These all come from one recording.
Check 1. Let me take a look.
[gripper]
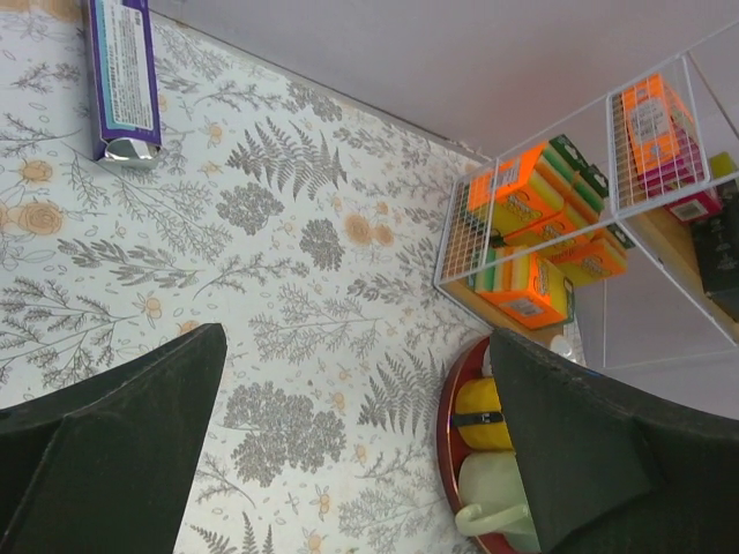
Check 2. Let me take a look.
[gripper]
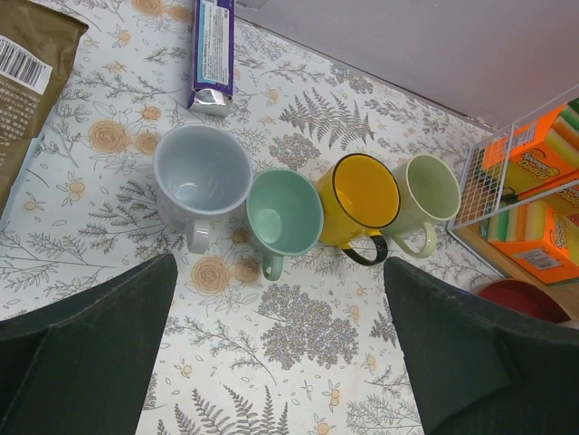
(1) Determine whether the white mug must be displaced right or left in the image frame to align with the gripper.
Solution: right
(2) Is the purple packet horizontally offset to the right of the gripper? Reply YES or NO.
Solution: NO
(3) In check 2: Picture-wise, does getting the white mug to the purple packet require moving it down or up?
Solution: up
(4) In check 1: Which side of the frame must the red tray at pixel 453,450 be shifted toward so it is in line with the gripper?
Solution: left
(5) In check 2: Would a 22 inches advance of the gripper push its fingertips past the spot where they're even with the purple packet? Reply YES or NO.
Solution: YES
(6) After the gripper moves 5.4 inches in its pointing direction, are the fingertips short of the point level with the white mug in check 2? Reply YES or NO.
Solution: YES
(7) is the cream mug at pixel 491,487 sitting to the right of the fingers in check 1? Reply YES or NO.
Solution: YES
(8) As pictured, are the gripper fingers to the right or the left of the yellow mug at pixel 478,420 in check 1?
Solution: left
